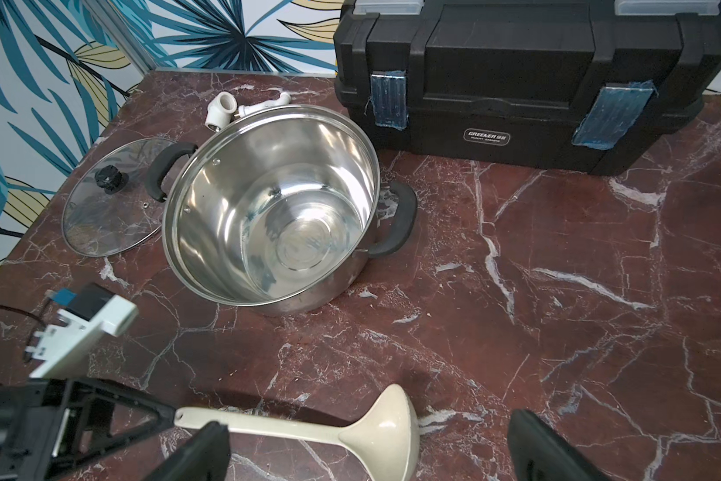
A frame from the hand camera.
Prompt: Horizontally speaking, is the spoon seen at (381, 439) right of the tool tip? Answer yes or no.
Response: Yes

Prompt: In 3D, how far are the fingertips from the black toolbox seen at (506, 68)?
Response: 36.7 cm

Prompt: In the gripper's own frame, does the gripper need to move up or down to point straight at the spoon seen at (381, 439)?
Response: Down

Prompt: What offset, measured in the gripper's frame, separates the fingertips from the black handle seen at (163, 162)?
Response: Left 26.3 cm, then up 2.1 cm, then forward 32.1 cm

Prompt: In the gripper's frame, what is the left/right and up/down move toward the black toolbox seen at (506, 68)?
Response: Right 15.1 cm, then up 11.7 cm

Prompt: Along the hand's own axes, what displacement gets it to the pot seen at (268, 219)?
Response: Left 15.9 cm, then down 6.9 cm, then forward 37.6 cm

